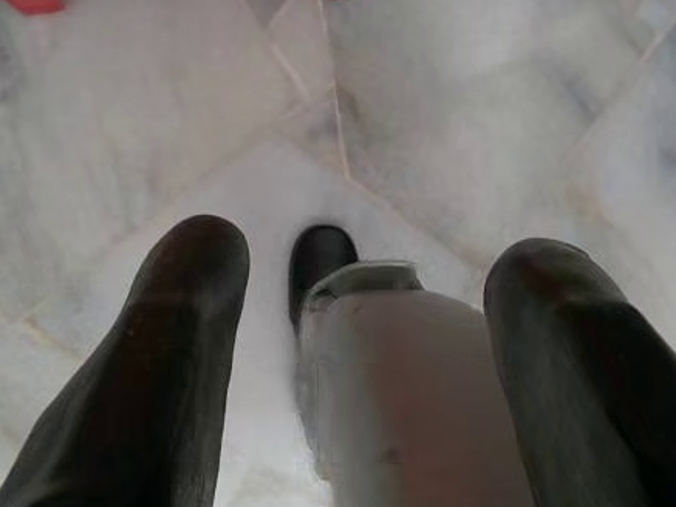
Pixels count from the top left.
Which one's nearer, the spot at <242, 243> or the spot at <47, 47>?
the spot at <242, 243>
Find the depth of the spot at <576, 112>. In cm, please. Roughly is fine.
approx. 66 cm
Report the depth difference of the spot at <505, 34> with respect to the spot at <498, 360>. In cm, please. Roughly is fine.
approx. 54 cm
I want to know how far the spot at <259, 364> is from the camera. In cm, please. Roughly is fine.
approx. 63 cm
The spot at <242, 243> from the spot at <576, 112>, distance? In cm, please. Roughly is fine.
approx. 63 cm
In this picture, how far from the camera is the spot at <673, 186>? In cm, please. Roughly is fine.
approx. 68 cm
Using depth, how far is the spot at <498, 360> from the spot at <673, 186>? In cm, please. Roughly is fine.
approx. 67 cm
